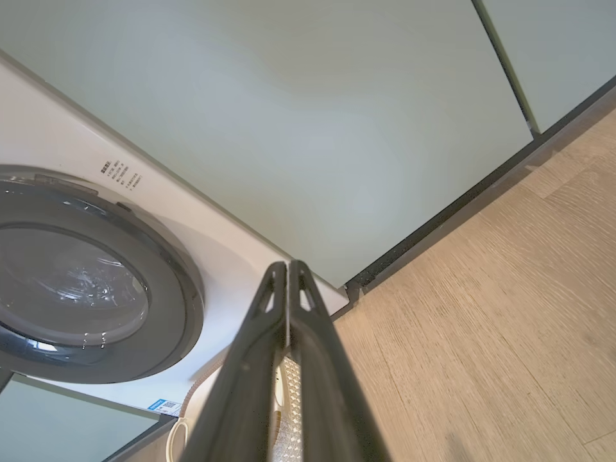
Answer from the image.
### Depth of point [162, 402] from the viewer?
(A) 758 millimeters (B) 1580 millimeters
(A) 758 millimeters

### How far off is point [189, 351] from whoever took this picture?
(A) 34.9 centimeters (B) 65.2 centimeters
(B) 65.2 centimeters

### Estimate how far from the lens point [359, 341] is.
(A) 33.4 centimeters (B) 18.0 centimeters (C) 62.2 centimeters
(C) 62.2 centimeters

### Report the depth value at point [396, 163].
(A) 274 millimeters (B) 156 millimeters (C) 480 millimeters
(C) 480 millimeters

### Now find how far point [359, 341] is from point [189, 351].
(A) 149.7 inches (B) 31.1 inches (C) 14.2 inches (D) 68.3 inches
(C) 14.2 inches

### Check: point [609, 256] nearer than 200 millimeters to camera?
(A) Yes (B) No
(B) No

